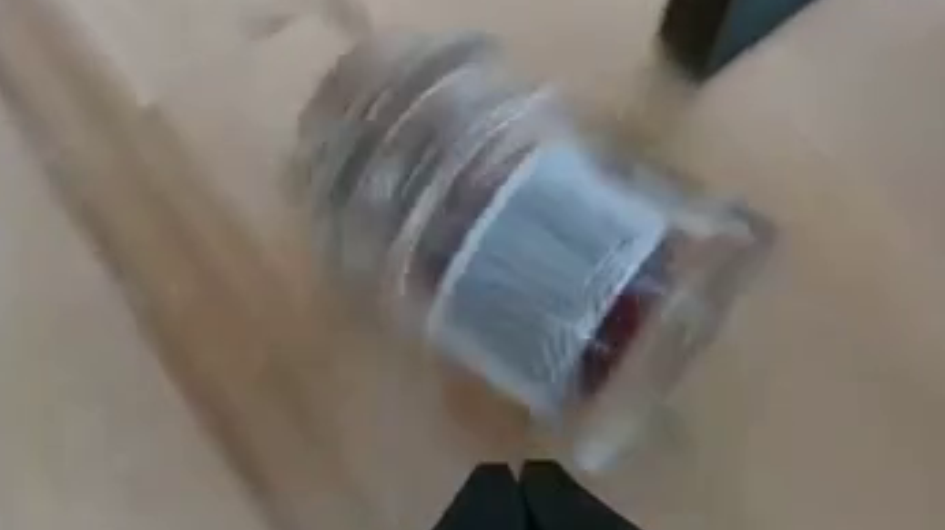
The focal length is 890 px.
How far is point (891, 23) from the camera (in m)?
0.158
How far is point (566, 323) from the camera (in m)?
0.104
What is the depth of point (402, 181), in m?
0.112
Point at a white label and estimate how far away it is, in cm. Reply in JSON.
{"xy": [566, 236], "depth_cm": 10.4}
